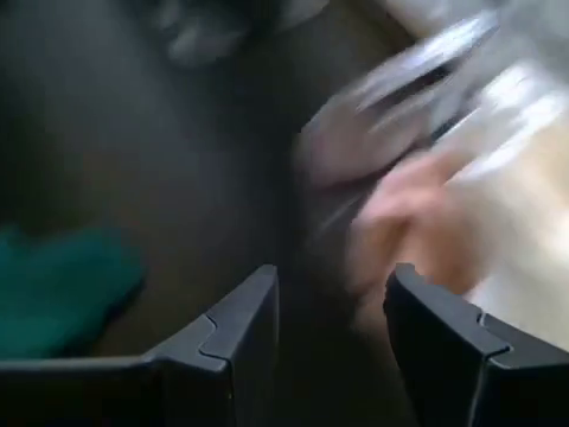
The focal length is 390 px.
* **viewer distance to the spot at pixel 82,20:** 0.292 metres.
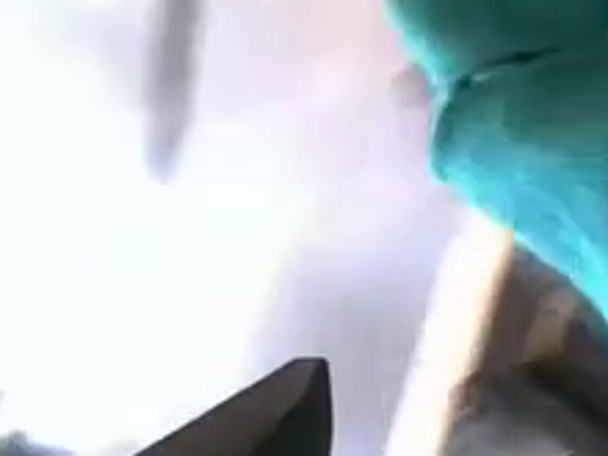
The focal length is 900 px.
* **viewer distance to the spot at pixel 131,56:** 2.129 metres.
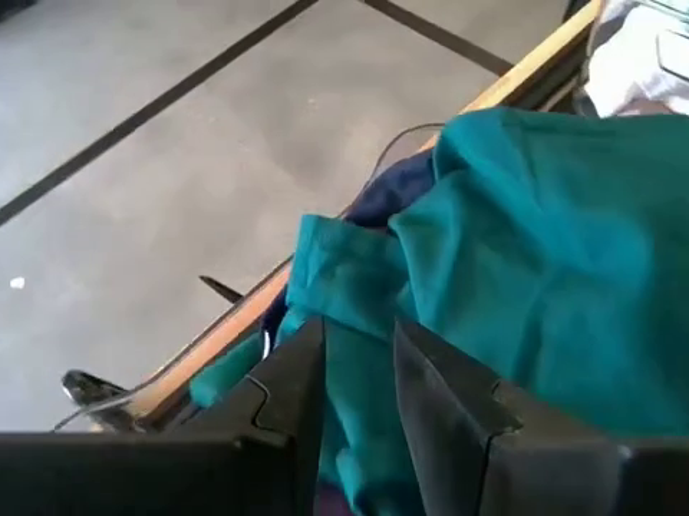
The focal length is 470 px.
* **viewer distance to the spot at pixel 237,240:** 1.387 metres.
